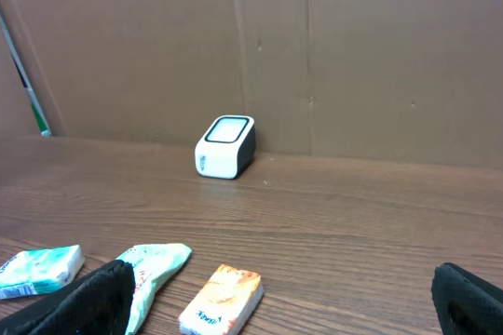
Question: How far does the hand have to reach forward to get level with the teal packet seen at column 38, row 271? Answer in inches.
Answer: 7.0 in.

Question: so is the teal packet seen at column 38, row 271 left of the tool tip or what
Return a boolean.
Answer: True

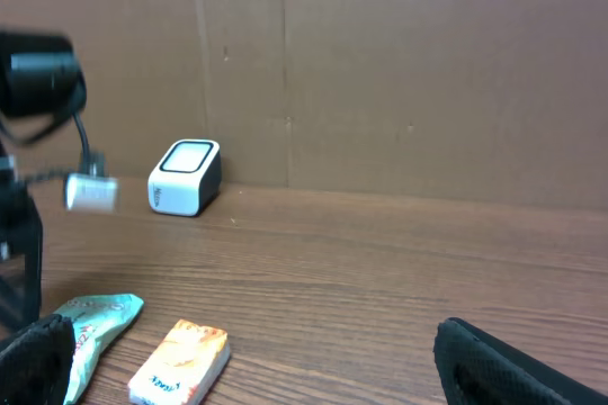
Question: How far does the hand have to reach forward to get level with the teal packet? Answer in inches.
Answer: 7.6 in.

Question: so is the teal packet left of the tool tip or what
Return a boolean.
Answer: True

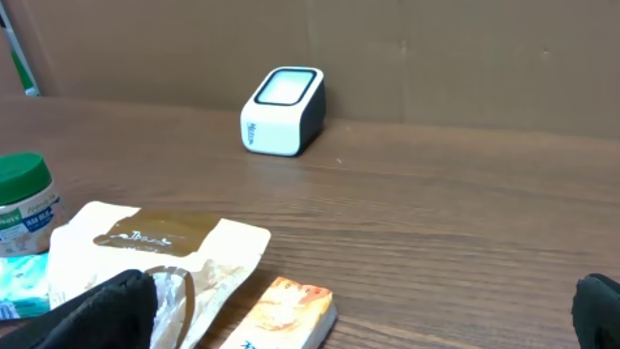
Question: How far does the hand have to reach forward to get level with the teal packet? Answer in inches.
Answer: 6.7 in.

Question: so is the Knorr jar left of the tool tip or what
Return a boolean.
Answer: True

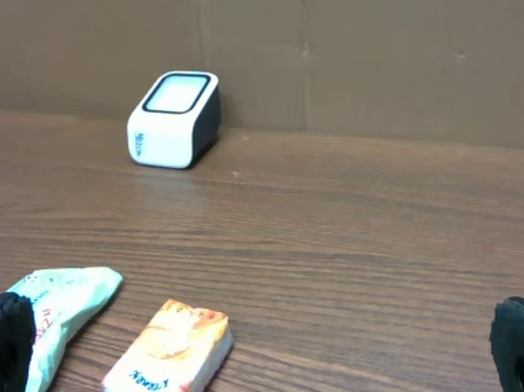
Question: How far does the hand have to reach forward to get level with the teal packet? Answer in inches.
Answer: 7.6 in.

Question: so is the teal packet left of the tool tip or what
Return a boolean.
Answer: True

